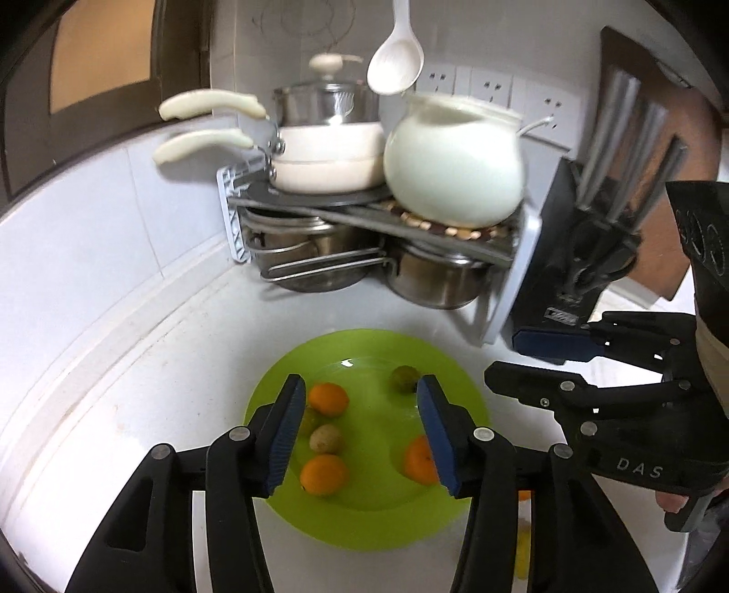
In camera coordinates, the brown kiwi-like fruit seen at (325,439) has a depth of 202 mm.
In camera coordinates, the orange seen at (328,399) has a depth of 231 mm.
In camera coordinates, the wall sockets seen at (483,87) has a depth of 284 mm.
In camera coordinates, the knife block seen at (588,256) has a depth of 197 mm.
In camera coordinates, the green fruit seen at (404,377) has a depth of 253 mm.
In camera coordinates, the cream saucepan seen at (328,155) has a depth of 283 mm.
